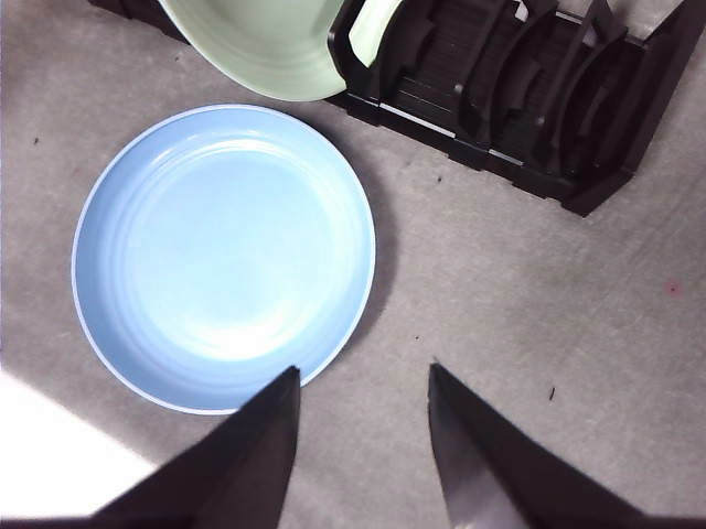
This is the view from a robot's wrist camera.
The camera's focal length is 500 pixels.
depth of the rack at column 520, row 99
About 323 mm from the camera.
Robot, how far up or down in your own frame do you need to shift to line up with the rack?
54 mm up in the wrist view.
Q: lateral offset of the blue plate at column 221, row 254 from the end effector's fingertips.
97 mm to the left.
Left or right: which way must the jaws travel to line up with the rack?
My answer: right.
Robot, how far forward along the tool axis is the blue plate from your fingertips?
217 mm more.
